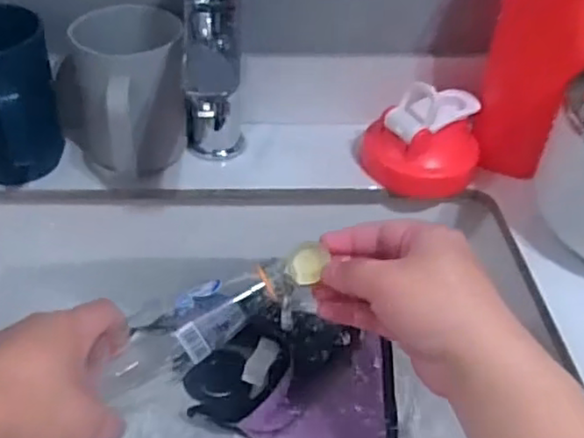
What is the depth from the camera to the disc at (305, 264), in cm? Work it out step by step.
Edge pixels: (287, 262), (329, 262)
True size parallel to the image plane ≈ 2.7 cm
Size in pixels = 329 - 287 = 42 px
Focal length ≈ 650 px
Depth = focal length × true size / size in pixels = 650 × 2.7 / 42 = 41.8 cm
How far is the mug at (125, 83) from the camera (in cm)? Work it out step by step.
Edge pixels: (121, 4), (144, 178)
True size parallel to the image plane ≈ 13.5 cm
Size in pixels = √((144 - 121)² + (178 - 4)²) = 176 px
Depth = focal length × true size / size in pixels = 650 × 13.5 / 176 = 49.9 cm
